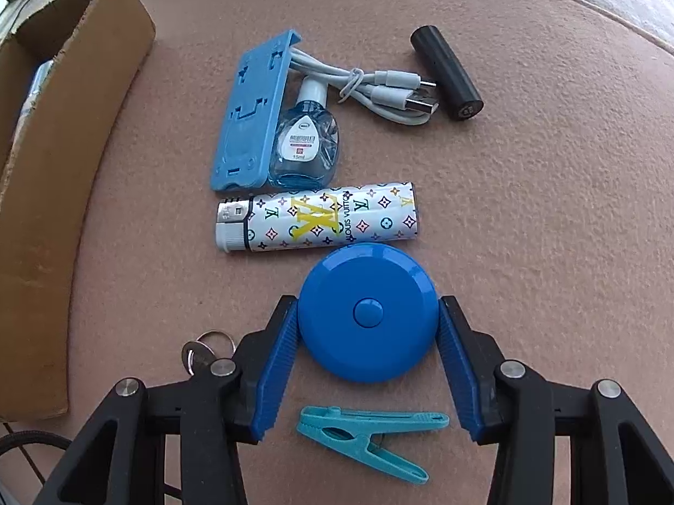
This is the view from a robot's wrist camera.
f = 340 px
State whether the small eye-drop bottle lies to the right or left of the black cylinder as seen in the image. left
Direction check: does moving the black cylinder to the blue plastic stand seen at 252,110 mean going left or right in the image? left
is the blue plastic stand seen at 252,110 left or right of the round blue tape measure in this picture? left
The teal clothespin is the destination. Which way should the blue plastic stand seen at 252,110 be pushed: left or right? right
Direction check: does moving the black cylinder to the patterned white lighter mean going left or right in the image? left
